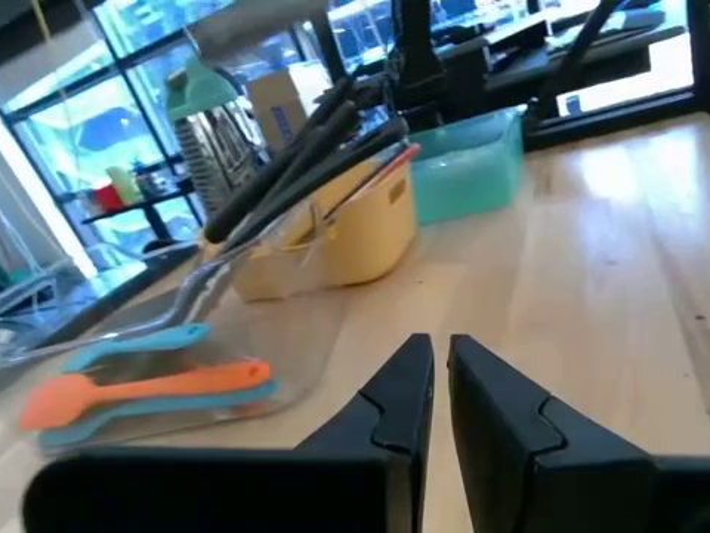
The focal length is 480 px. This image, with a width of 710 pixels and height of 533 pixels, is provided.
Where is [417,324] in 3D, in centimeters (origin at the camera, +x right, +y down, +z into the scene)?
(4.6, 4.2, 34.1)

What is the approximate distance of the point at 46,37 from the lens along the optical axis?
12.241 ft

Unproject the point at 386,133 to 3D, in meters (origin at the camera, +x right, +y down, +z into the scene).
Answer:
(0.023, -0.092, 0.333)

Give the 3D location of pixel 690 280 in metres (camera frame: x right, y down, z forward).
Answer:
(0.203, 0.009, 0.273)

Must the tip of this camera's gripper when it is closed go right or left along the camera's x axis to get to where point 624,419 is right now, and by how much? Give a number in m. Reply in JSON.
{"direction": "right", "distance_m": 0.102}

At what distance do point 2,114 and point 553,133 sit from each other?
15.718 ft

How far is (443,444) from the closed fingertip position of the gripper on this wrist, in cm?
14.2

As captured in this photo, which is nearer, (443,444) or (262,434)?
(443,444)

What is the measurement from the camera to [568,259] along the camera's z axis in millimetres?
347

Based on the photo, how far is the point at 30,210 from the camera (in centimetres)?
423.7

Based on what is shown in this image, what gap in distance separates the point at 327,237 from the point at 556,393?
0.24 metres

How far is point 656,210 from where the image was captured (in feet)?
1.20

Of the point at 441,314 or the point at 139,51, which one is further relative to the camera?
the point at 139,51

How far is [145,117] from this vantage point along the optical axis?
3788 mm

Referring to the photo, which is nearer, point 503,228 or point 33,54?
point 503,228

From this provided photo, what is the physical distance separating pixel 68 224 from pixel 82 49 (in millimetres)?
1495

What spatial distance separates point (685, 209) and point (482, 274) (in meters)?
0.16

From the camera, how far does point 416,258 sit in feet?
1.48

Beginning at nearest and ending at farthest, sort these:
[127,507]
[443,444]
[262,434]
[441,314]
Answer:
[127,507], [443,444], [262,434], [441,314]

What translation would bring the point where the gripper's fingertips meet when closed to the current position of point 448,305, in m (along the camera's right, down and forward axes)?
(0.051, 0.009, 0.242)

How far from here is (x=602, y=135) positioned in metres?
0.60

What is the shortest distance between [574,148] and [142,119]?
3847 mm

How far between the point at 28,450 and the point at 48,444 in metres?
0.03

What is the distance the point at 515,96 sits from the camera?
939mm

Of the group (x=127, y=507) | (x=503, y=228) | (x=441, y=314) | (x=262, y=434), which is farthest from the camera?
(x=503, y=228)

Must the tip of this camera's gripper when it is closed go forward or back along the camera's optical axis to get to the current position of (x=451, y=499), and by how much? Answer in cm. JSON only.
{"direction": "forward", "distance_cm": 9.2}

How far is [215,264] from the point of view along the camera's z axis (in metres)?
0.31
